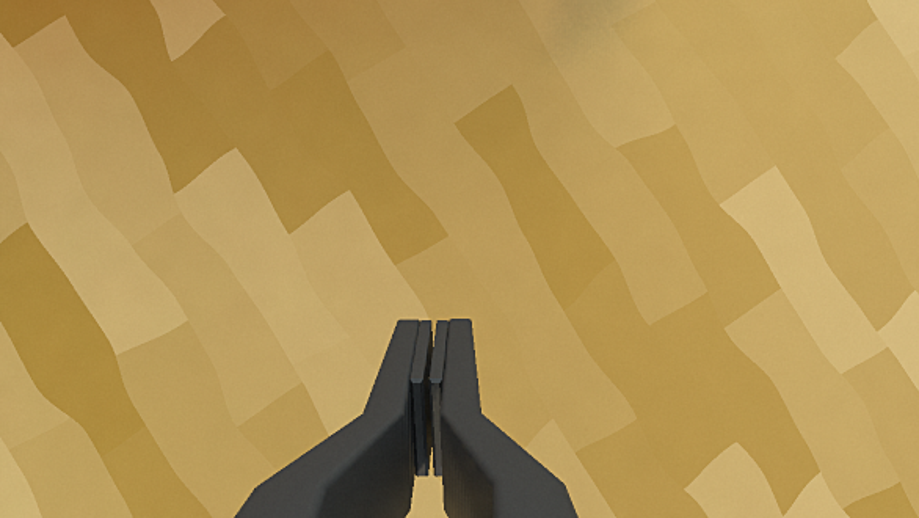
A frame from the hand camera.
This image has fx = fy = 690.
Operator: Where's the point at (240, 391) relative to the claw, left or right?
(1) left
(2) right
Robot: (1) left
Operator: Before grasping the point at (16, 196), what lateral and vertical alignment move is needed?
(1) right by 11 cm, then up by 1 cm
(2) left by 11 cm, then up by 1 cm
Robot: (2) left by 11 cm, then up by 1 cm
Operator: On the wrist camera, does the arm need to shift up or down to be pointed dead at the point at (240, 391)?
(1) up
(2) down
Robot: (2) down
Operator: To get my fingers lined up with the point at (152, 352), which way and how far do I move sideways?
(1) left by 8 cm
(2) right by 8 cm
Robot: (1) left by 8 cm
Operator: would 1.9 cm of forward travel leave the gripper short of the point at (240, 391)
(1) Yes
(2) No
Robot: (1) Yes
